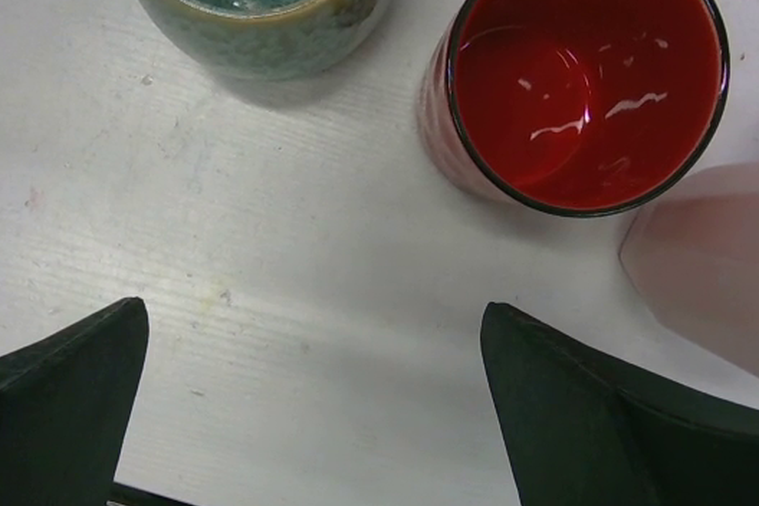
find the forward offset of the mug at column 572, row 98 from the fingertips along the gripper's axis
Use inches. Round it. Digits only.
5
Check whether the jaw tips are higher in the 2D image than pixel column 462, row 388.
yes
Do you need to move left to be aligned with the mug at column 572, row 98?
no
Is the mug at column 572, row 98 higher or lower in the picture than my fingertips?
higher
